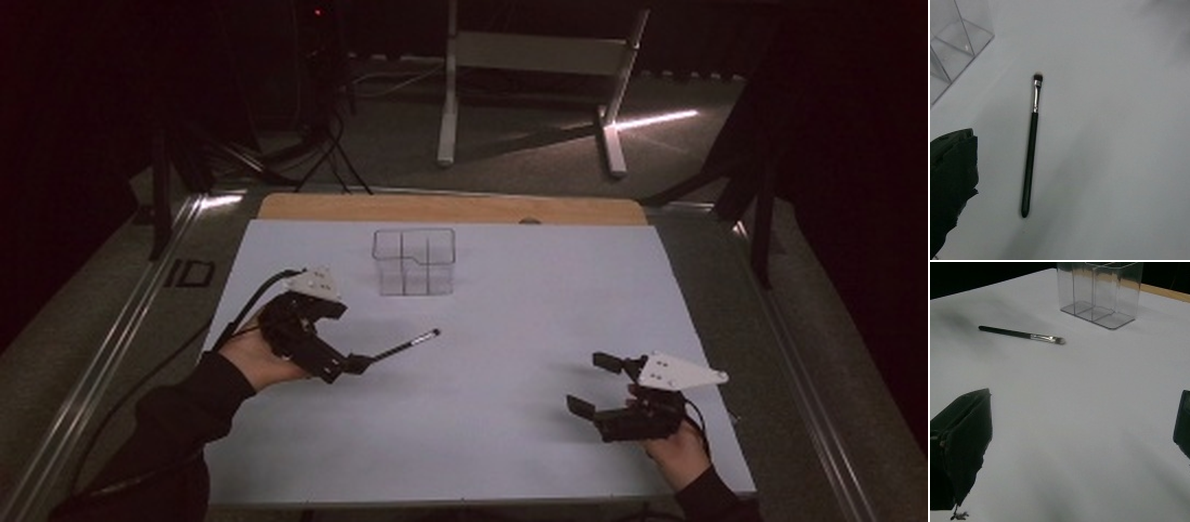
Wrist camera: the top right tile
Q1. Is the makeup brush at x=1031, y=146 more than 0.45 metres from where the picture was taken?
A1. no

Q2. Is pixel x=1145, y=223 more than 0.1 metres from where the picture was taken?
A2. yes

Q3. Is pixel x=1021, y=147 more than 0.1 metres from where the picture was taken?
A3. yes

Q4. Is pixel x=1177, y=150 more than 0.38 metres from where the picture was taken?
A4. no

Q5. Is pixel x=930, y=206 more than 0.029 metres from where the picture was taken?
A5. yes

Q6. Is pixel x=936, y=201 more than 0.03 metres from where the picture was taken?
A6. yes

